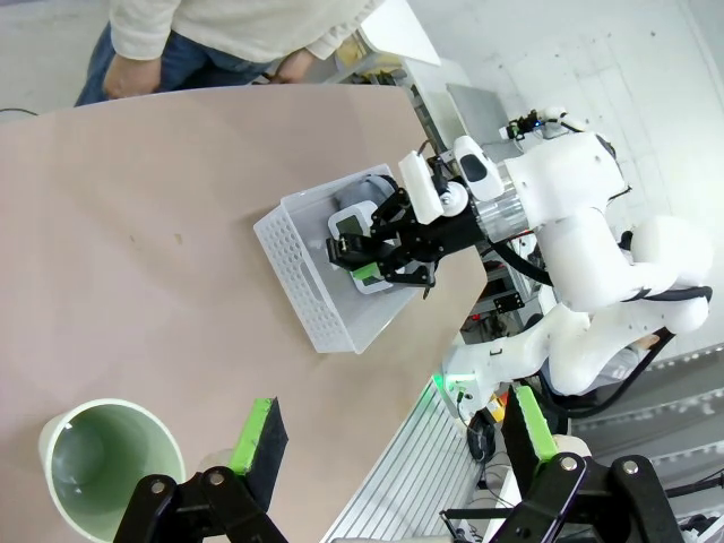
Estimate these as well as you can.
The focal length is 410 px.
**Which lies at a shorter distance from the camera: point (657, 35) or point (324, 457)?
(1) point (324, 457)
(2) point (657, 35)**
1

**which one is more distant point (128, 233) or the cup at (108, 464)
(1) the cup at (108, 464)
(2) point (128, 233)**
2

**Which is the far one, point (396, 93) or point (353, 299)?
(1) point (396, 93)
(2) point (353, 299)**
1

